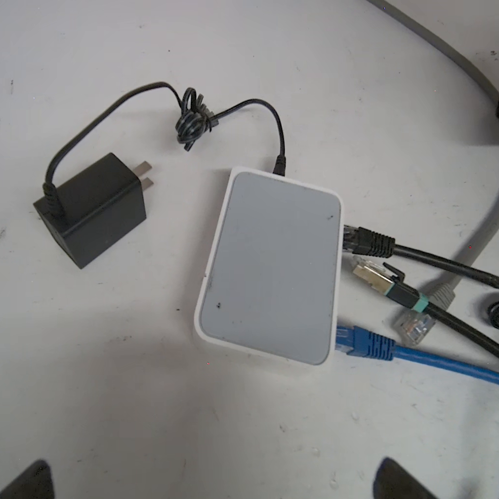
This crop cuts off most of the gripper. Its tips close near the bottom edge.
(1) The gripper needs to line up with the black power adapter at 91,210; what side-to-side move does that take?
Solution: left: 0.057 m
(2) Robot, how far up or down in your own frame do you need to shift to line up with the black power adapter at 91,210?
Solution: up: 0.046 m
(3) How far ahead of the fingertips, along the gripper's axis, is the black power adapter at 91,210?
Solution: about 0.100 m
